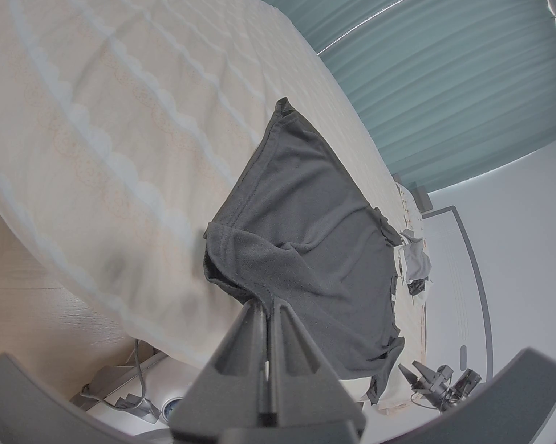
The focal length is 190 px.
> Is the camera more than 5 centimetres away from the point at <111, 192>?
Yes.
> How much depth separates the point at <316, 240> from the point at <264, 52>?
About 8.2 centimetres.
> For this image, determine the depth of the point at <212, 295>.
About 13.7 centimetres.
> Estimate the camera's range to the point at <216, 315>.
About 13.6 centimetres.
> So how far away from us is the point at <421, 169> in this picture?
About 159.9 centimetres.
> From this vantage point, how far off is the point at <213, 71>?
About 18.9 centimetres.
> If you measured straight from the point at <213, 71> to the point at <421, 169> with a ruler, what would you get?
About 210.5 centimetres.
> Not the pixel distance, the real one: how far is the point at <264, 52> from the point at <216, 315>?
About 49.1 centimetres.
